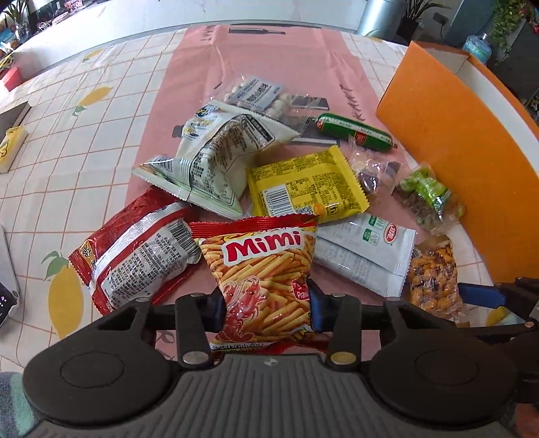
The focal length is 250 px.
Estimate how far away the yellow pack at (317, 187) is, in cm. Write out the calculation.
Physical span ≈ 8.5 cm
Opposite edges: (252, 206), (356, 177)
Apparent span = √((356 − 252)² + (206 − 177)²) = 108 px
Depth = focal length × physical span ÷ apparent span = 250 × 8.5 ÷ 108 = 19.7 cm
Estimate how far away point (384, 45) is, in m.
0.384
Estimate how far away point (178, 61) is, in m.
0.290
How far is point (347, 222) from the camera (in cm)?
18.6
